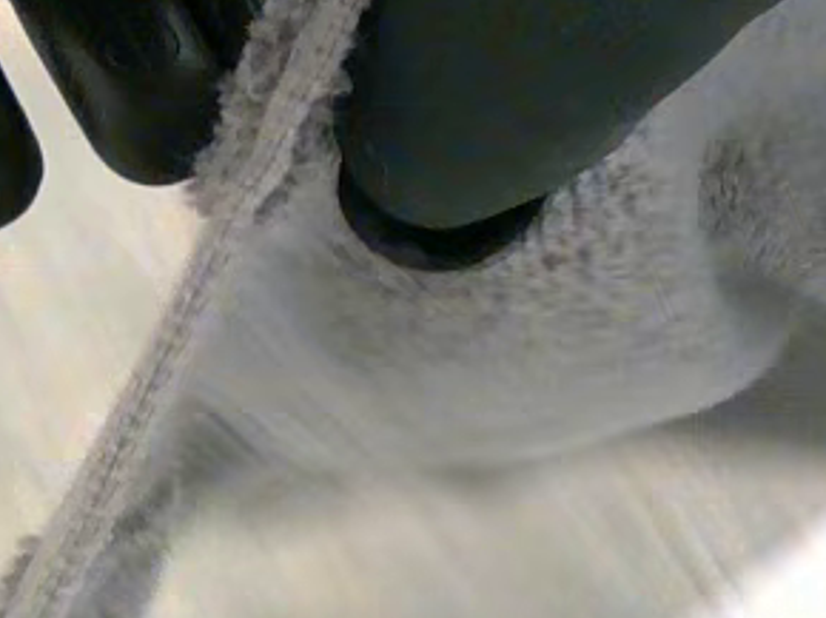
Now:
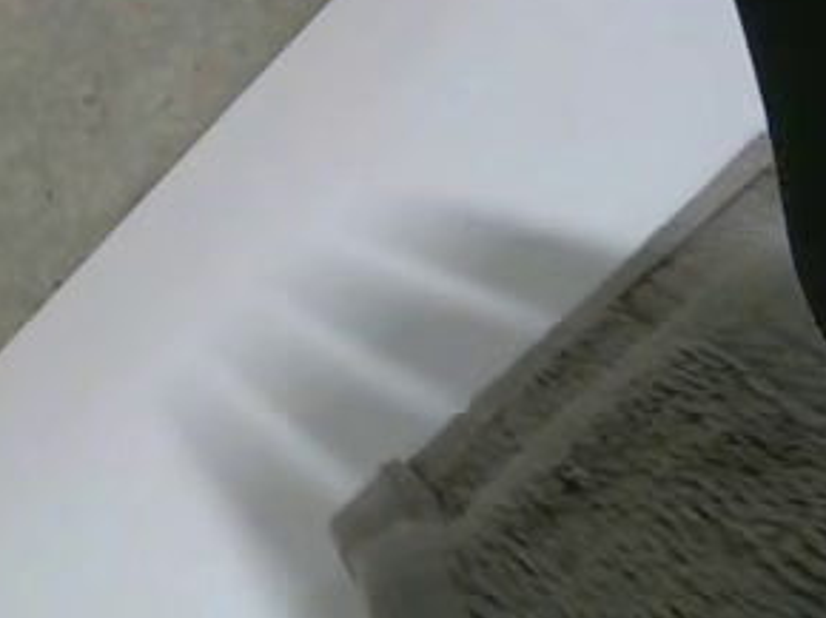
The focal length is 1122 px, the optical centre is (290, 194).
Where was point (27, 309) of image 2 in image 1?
out of view
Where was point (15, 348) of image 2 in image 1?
out of view
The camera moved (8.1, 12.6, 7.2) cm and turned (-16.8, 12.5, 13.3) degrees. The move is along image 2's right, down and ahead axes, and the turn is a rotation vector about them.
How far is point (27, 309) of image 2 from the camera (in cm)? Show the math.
Same point in image 1: out of view, so can't triangulate
Depth ≈ 51.9 cm
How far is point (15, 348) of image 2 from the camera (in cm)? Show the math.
Same point in image 1: out of view, so can't triangulate
Depth ≈ 50.3 cm
